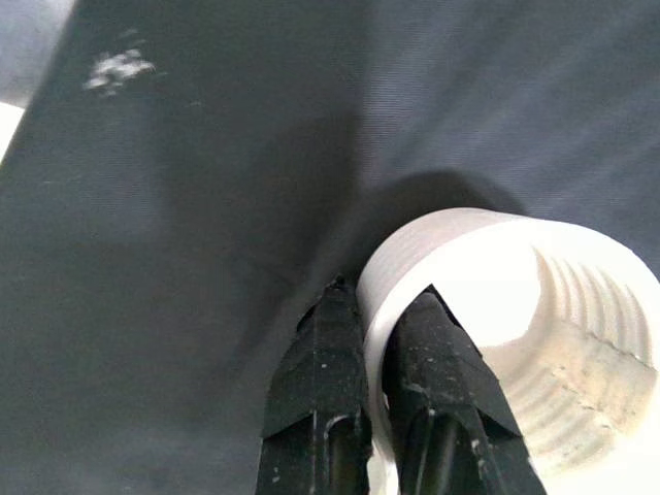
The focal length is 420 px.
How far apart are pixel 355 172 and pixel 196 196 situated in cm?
4.1

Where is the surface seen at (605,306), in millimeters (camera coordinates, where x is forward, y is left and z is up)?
(99, -66, -15)

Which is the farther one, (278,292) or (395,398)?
(278,292)

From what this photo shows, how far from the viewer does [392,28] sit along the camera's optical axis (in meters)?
0.098

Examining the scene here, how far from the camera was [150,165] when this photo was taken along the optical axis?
0.103 metres

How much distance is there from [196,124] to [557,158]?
0.312ft

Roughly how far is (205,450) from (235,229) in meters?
0.071

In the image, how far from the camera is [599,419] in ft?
0.324

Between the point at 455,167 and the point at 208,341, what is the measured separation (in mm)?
83

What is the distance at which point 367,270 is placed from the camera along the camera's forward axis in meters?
0.093

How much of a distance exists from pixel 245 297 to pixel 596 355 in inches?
3.59

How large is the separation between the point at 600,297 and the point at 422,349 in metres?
0.058

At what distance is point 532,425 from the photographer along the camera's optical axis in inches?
4.25

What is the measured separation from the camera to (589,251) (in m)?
0.088

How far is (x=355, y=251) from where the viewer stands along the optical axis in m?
0.113

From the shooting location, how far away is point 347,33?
0.098 m

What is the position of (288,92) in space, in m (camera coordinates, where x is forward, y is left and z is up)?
(0.101, 0.010, 0.037)

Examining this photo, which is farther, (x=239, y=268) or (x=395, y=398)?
(x=239, y=268)

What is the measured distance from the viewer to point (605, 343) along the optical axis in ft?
0.334

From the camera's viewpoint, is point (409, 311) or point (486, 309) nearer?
point (409, 311)

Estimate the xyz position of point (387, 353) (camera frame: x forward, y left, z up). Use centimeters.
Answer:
(7.4, -1.0, -1.9)
